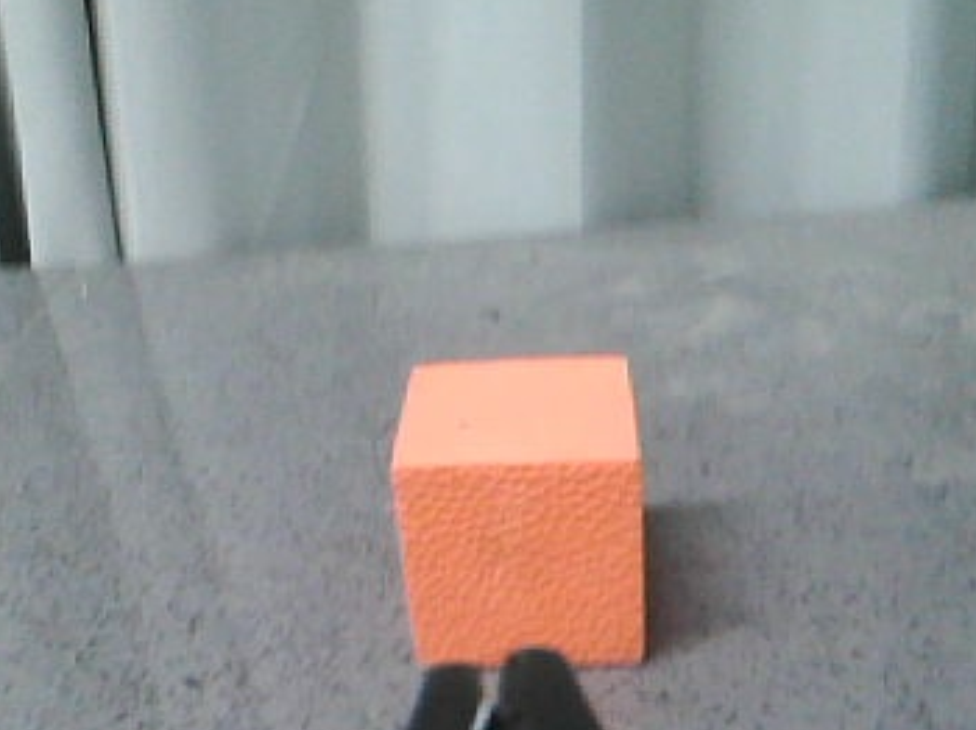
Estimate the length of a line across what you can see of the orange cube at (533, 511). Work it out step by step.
Actual size ≈ 5.9 cm
Edge pixels: (397, 511), (642, 511)
Size in pixels = 642 - 397 = 245 px
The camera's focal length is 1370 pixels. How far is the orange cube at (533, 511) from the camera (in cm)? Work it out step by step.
Distance from the camera = focal length · actual size / size in pixels = 1370 · 5.9 / 245 = 33.0 cm
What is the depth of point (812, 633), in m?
0.354
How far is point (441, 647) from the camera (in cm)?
34.8
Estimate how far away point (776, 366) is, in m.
0.511
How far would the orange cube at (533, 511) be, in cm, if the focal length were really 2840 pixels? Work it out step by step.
Distance from the camera = focal length · actual size / size in pixels = 2840 · 5.9 / 245 = 68.4 cm
